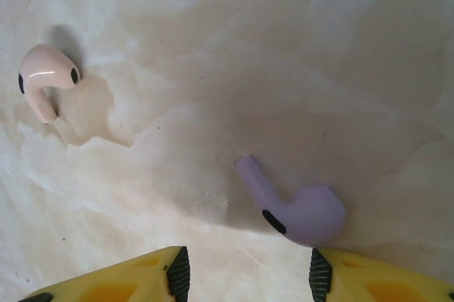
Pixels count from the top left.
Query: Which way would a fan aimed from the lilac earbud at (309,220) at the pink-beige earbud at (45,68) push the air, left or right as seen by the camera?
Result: left
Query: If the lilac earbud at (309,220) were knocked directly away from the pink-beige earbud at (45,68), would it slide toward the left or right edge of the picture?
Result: right
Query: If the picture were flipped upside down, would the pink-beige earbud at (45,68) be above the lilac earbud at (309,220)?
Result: no
